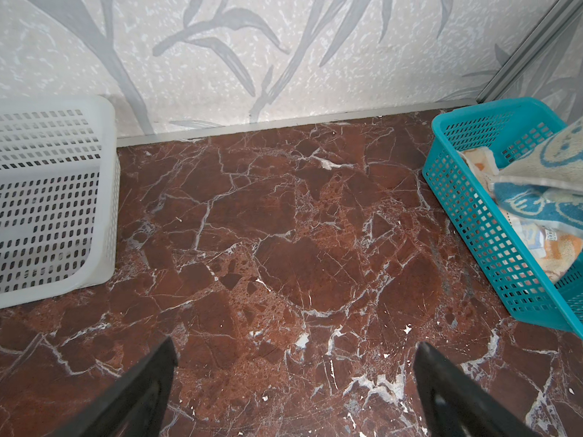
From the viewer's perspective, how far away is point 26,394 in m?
0.287

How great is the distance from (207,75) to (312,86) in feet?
0.662

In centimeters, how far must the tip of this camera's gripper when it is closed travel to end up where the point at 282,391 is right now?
27.0

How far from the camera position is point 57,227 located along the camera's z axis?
1.207 ft

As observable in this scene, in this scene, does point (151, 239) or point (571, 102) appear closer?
point (151, 239)

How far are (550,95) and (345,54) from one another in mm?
469

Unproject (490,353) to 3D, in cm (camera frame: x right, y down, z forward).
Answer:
(29.4, 18.6, 36.0)

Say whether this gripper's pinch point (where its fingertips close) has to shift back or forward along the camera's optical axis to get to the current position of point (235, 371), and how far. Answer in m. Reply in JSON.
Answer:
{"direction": "forward", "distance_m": 0.224}

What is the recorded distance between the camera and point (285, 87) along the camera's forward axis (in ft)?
1.580

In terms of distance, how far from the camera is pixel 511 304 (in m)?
0.375

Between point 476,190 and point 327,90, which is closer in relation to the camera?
point 476,190

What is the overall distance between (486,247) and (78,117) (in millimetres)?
639

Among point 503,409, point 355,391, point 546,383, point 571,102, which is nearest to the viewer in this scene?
point 503,409

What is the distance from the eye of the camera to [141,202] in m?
0.402

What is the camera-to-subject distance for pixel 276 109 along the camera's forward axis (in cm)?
51.6

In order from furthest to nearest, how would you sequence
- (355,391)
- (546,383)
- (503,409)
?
(546,383) → (355,391) → (503,409)

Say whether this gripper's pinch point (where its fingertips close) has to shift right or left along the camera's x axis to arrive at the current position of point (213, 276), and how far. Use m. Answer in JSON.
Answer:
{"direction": "left", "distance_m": 0.115}

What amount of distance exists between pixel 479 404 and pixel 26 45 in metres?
0.545

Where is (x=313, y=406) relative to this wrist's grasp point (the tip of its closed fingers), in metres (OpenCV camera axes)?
(0.028, 0.172, 0.217)

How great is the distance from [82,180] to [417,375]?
507mm

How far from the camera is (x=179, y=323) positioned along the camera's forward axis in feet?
1.098

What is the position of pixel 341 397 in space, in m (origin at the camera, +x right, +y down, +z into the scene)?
(0.065, 0.216, 0.318)

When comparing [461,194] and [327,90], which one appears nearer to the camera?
[461,194]

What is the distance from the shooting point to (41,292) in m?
0.238

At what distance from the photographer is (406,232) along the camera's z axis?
431 mm

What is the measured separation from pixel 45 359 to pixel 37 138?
0.946ft

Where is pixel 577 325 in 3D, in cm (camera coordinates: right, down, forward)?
(32.8, 11.4, 27.8)
